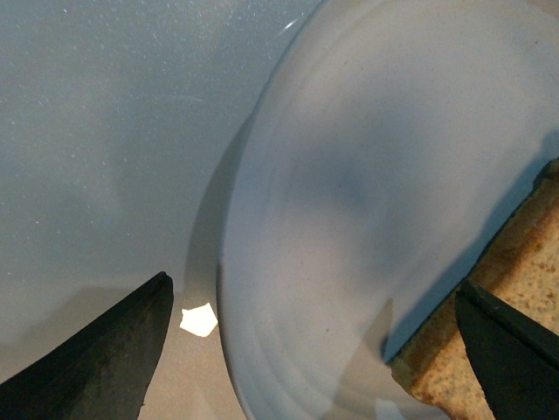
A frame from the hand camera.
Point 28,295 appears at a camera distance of 0.097 meters.
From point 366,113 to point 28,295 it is 0.115 meters.
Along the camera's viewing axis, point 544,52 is 0.134 meters out.
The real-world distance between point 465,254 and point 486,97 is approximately 0.061 meters.
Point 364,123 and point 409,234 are 0.045 meters apart.
